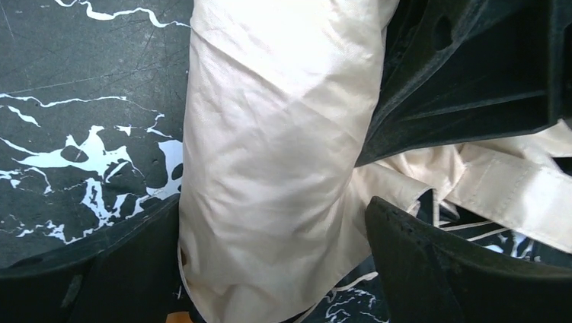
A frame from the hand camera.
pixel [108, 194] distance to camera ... 14.0 centimeters
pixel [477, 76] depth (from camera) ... 11.1 centimeters
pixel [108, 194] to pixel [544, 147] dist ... 20.4 centimeters
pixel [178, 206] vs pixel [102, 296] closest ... pixel [102, 296]
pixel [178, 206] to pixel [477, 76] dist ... 11.8 centimeters
